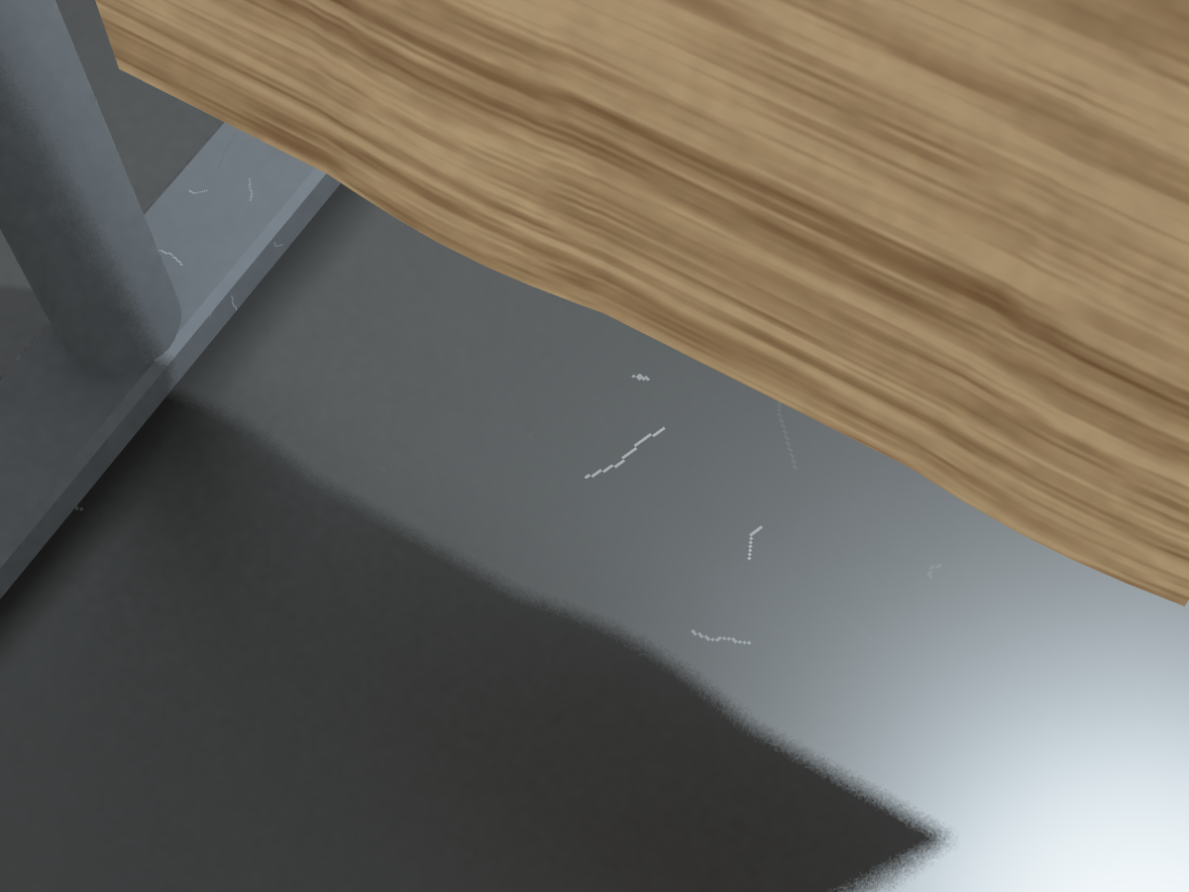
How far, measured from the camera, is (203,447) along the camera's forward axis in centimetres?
41.7

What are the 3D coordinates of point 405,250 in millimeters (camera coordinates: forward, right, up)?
(440, -43, 45)

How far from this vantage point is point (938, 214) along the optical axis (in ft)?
0.65

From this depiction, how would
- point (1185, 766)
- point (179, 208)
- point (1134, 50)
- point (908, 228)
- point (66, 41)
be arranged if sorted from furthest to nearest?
point (179, 208), point (1185, 766), point (66, 41), point (908, 228), point (1134, 50)

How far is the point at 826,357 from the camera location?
23.0 cm

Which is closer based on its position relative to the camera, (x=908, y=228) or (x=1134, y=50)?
(x=1134, y=50)

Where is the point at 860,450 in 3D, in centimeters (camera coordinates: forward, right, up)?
(41.0, 5.7, -0.1)

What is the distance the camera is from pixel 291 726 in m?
0.39

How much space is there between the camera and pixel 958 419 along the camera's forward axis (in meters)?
0.22

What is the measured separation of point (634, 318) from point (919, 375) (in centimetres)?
4.3

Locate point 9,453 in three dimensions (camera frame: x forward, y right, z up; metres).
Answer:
(0.404, -0.123, -0.002)

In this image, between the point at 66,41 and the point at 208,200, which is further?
the point at 208,200

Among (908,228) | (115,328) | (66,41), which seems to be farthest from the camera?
(115,328)

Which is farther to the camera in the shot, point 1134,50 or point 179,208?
point 179,208

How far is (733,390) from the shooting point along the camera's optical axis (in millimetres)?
419

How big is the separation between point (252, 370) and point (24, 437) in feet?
0.17

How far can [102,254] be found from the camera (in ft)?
1.24

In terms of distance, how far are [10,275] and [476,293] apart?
108mm

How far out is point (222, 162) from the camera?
439 millimetres

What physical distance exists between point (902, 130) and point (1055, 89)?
0.77 inches

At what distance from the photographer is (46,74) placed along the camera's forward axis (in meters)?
0.34

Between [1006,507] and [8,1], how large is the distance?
189 mm

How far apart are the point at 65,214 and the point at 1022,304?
22.0cm
